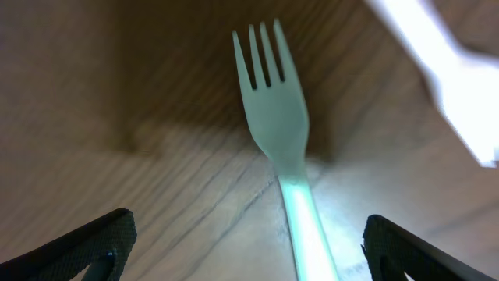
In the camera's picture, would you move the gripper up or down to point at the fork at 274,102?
up
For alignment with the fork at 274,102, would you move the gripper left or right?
right
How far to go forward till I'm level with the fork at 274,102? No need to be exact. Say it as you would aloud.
thirty-seven millimetres
